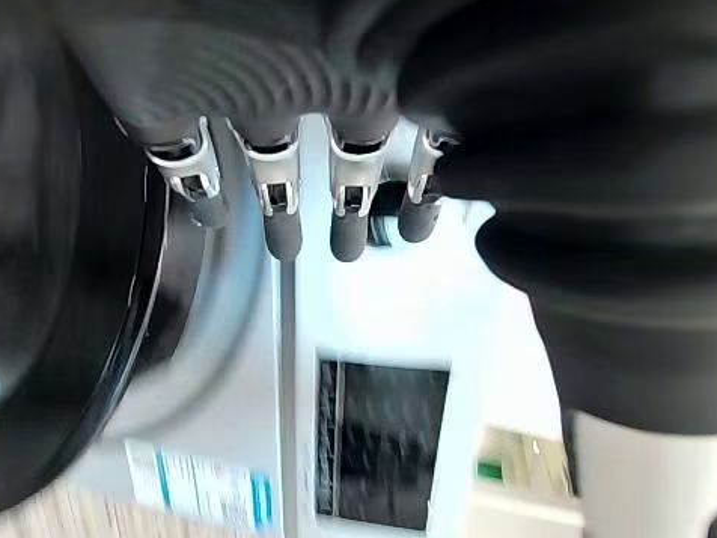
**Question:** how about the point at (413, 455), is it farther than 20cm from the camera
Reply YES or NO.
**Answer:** YES

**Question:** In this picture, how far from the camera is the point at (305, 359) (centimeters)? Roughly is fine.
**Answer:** 32

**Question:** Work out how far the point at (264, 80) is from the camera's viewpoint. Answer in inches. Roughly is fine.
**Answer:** 3

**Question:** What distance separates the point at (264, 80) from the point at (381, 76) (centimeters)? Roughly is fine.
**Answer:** 2

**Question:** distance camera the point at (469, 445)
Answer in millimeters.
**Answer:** 320

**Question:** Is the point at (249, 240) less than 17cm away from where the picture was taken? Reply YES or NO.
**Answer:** NO

